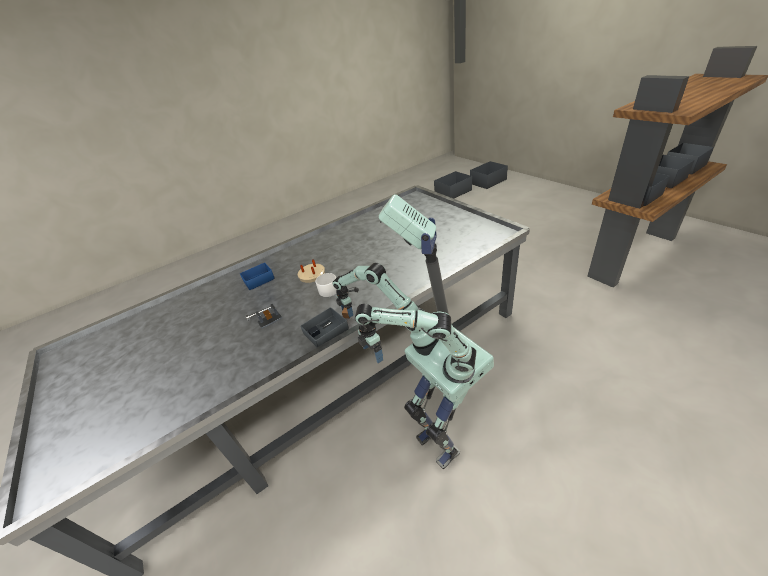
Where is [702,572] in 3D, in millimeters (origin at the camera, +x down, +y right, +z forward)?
(1357, 1519, 1684)

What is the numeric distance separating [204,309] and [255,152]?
314.5cm

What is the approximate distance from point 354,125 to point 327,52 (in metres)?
1.01

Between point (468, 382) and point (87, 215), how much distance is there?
4.68 m

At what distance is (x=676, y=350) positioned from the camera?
8.733 feet

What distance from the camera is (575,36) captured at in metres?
4.14

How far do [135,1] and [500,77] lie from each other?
448.9 centimetres

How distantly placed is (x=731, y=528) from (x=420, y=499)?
1.58 metres

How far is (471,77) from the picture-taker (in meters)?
5.54

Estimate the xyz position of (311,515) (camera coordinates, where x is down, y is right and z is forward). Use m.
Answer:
(1.359, -0.433, 2.110)

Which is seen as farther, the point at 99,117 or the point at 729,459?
the point at 99,117

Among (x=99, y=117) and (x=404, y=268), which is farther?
(x=99, y=117)

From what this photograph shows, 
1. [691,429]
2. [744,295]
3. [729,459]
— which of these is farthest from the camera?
[744,295]

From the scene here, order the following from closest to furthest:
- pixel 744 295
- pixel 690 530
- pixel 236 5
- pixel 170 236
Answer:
pixel 690 530, pixel 744 295, pixel 236 5, pixel 170 236

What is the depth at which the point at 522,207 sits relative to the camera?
4709 millimetres

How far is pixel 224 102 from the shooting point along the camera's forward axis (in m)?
4.36

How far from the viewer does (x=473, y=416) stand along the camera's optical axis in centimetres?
246.6

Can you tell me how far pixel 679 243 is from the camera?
144.16 inches

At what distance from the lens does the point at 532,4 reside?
4361 millimetres

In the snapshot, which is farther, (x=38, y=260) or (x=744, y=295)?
(x=38, y=260)

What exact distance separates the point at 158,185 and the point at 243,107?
143.8 cm

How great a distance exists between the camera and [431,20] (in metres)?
5.43

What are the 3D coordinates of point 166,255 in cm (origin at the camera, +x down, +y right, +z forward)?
(-43.7, -292.3, 474.7)
